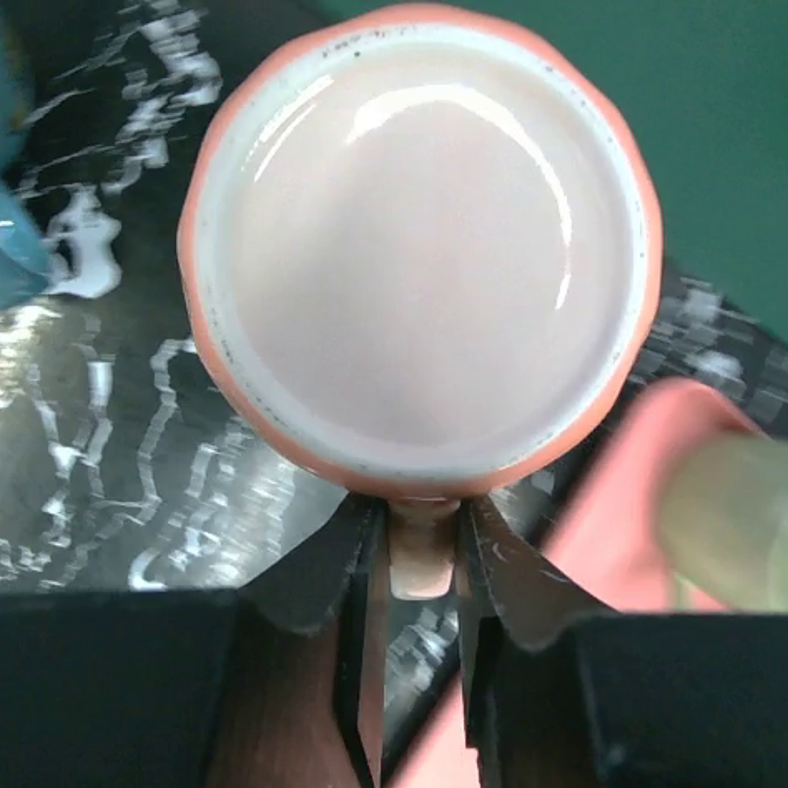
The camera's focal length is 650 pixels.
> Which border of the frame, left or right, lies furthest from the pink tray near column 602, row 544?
Left
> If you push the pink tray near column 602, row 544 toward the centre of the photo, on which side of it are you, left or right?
Right
